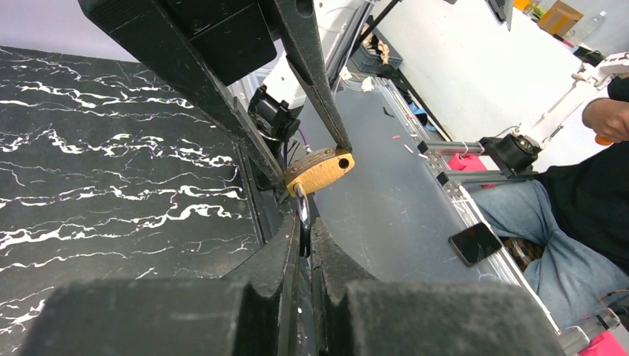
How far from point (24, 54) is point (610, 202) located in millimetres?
1331

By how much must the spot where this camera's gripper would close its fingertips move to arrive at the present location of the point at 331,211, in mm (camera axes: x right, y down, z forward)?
(48, 40, 475)

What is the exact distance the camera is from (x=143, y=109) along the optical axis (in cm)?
60.2

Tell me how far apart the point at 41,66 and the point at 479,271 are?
94.8 centimetres

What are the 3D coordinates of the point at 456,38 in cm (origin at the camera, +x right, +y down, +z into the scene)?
(110.3, -106.6, 237.1)

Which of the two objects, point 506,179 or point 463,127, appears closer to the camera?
point 506,179

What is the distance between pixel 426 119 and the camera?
252.5cm

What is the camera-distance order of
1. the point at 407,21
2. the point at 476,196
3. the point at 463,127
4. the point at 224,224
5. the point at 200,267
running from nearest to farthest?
the point at 200,267
the point at 224,224
the point at 476,196
the point at 463,127
the point at 407,21

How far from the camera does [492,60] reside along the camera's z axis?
7.067 ft

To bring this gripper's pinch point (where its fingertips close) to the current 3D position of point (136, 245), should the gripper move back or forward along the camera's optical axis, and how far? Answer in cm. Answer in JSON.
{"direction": "forward", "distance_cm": 29.8}

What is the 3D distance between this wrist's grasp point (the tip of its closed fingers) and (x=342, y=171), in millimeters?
34

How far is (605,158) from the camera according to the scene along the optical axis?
830 mm

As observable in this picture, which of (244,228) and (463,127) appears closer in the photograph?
(244,228)

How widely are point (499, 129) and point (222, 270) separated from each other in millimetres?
2242

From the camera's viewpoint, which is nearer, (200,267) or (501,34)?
(200,267)

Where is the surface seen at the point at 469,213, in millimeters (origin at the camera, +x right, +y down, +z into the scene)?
(400, 82, 795)

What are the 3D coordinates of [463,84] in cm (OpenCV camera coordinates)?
(114.0, -71.5, 234.9)

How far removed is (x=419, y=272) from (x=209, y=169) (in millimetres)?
440

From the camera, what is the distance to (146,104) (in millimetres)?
610

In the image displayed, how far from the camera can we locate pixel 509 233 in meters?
0.946

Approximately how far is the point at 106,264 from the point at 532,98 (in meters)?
2.344

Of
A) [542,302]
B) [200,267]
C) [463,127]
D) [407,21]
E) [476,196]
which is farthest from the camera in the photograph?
[407,21]

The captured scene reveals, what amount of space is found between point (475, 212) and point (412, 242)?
258 mm

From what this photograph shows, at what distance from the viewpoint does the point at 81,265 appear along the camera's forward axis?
40.7cm

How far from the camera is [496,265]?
0.715 meters

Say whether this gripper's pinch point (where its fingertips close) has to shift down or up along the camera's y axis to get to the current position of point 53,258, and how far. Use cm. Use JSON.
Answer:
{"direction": "down", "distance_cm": 8.0}

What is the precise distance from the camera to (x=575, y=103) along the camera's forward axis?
82.5 cm
